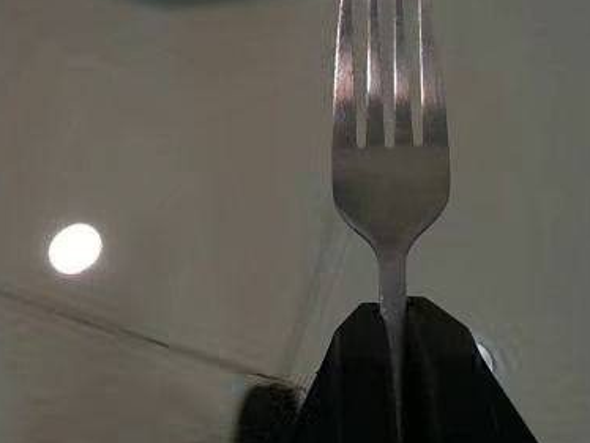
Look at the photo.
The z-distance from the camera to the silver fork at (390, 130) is 4.8 inches.
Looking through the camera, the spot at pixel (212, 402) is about 28.1 inches away.
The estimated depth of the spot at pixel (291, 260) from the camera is 29.4 inches.
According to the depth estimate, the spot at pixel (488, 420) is 2.9 inches from the camera.
